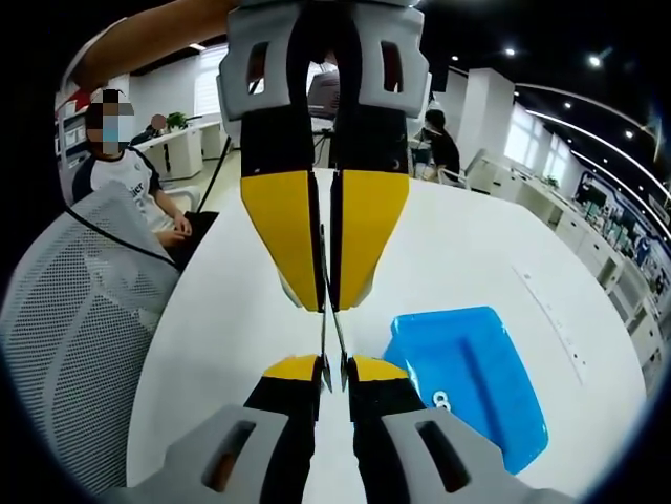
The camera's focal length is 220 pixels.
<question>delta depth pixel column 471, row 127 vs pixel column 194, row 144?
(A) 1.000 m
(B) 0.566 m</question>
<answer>(B) 0.566 m</answer>
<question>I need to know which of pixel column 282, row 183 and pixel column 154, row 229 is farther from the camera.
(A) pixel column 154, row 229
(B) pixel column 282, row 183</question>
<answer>(A) pixel column 154, row 229</answer>
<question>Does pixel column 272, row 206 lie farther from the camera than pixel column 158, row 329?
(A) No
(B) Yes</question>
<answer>(A) No</answer>
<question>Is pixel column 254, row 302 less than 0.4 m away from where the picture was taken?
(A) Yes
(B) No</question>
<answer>(A) Yes</answer>
